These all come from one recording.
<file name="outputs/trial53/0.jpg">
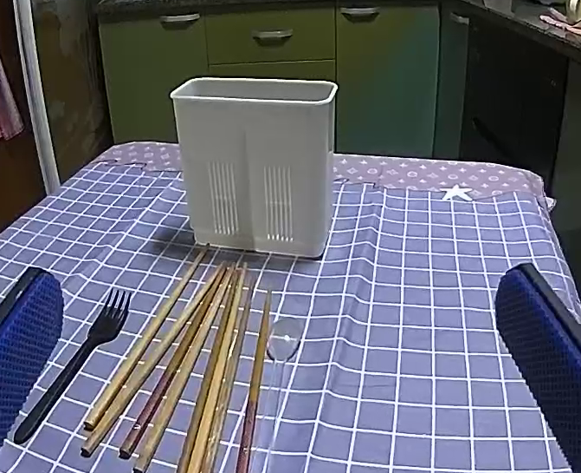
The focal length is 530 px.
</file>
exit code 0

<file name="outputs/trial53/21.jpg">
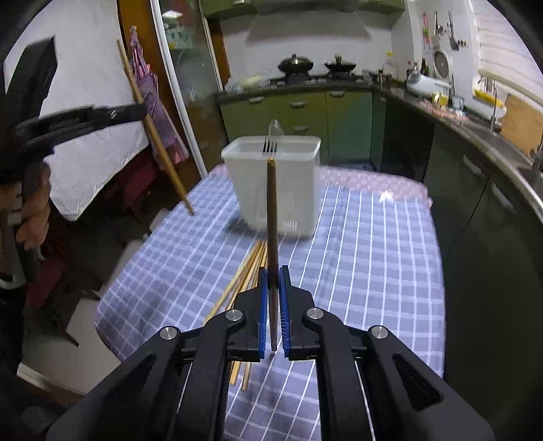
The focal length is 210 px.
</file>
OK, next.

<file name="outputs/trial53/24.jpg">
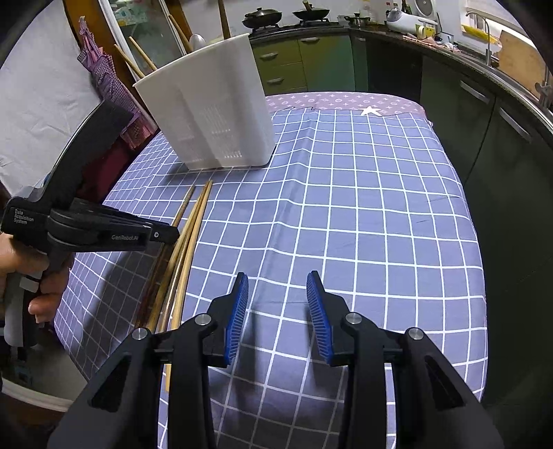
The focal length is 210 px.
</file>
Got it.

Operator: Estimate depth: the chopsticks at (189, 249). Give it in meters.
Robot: Roughly 0.204 m.
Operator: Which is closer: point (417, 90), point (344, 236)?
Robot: Point (344, 236).
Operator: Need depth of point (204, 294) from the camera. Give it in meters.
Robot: Roughly 0.176 m.
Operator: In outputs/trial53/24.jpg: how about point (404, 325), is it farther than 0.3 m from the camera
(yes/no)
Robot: No.
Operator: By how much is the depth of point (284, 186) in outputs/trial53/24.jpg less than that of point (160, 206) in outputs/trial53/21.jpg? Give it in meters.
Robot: 1.630 m.
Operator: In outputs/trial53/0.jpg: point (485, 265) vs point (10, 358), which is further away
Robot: Point (485, 265).
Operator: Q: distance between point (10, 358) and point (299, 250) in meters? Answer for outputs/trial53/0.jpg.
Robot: Roughly 0.427 m.
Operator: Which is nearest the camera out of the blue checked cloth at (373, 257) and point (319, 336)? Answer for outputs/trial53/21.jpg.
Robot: Point (319, 336).
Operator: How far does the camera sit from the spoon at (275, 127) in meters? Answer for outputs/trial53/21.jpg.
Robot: Roughly 0.301 m.
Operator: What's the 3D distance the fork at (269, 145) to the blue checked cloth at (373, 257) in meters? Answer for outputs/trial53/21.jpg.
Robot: Roughly 0.247 m.
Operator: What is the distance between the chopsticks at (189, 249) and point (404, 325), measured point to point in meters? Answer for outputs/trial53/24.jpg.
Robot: Roughly 0.205 m.
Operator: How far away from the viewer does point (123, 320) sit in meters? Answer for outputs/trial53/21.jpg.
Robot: Roughly 0.282 m.
